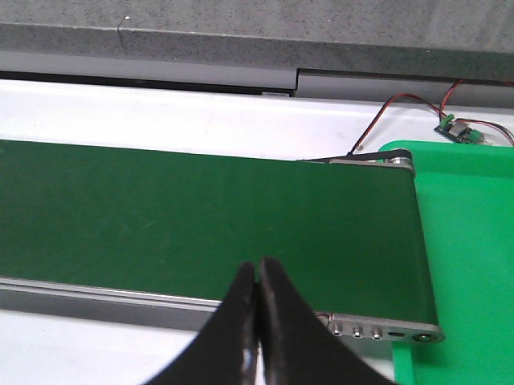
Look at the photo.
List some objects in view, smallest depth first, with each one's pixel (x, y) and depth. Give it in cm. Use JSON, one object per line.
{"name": "dark green board", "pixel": [349, 237], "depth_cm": 32.7}
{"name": "bright green mat", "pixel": [466, 192], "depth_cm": 43.6}
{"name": "small green circuit board", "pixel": [457, 131], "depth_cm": 48.8}

